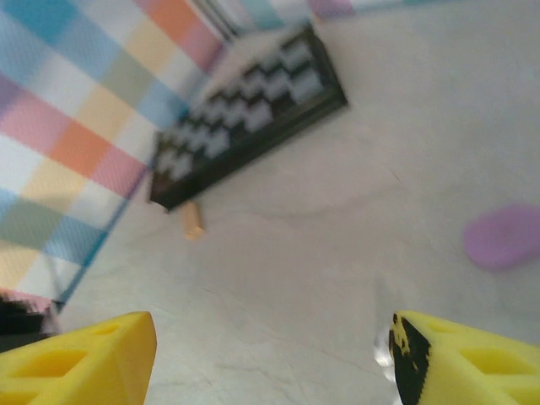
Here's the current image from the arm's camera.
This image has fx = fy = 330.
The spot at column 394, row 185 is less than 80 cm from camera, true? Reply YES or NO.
YES
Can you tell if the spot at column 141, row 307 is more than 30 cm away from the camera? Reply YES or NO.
YES
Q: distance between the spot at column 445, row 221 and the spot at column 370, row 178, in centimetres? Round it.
Measured in 3D, the distance from the spot at column 445, row 221 to the spot at column 370, row 178 is 9 cm.
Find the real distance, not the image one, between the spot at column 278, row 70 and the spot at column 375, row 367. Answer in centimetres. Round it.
The spot at column 278, row 70 and the spot at column 375, row 367 are 42 cm apart.
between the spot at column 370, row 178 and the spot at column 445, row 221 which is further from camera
Comparing how far the spot at column 370, row 178 and the spot at column 445, row 221 are from the camera, the farther is the spot at column 370, row 178.
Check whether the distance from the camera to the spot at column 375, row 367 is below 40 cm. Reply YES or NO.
YES
